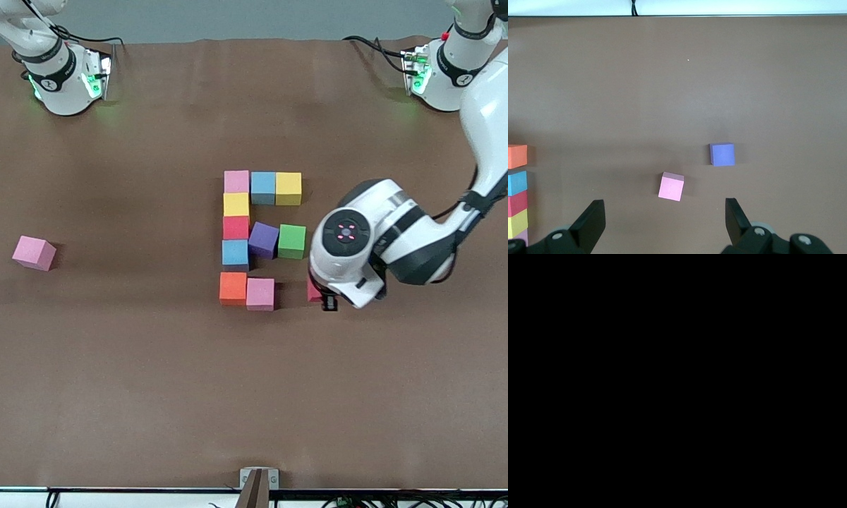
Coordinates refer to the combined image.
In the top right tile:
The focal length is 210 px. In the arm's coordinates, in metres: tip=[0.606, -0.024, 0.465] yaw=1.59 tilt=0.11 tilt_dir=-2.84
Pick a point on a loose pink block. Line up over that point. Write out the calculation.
Loose pink block: pixel (671, 186)
Going straight down, the gripper lands at: (678, 145)
Gap right in the picture ≈ -0.020 m
Gap up in the picture ≈ -0.115 m
Picture right, in the arm's axes = (cos(yaw), sin(yaw)) = (cos(1.59), sin(1.59)) = (-0.019, 1.000)
Picture up, in the arm's axes = (-sin(yaw), cos(yaw)) = (-1.000, -0.019)
Move = gap right × picture right + gap up × picture up = -0.020 × (-0.019, 1.000) + (-0.115) × (-1.000, -0.019) = (0.115, -0.018) m
Target = tip + move = (0.606, -0.024) + (0.115, -0.018) = (0.721, -0.042) m
Distance to move = √(0.115² + (-0.018)²) = 0.116 m
Already lined up (within 0.02 m)? 0.116 ≥ 0.02, so no
